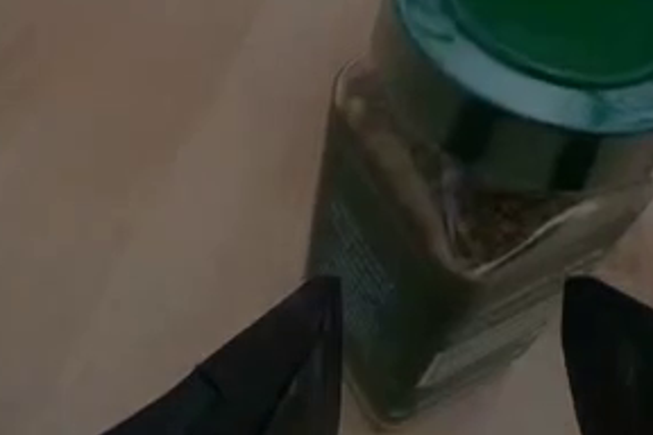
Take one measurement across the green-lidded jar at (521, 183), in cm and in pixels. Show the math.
Real size ≈ 4.5 cm
Opposite edges: (334, 99), (623, 230)
Size in pixels = √((623 - 334)² + (230 - 99)²) = 317 px
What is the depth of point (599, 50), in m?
0.086
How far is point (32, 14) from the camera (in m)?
0.214
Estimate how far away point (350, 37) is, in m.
0.229
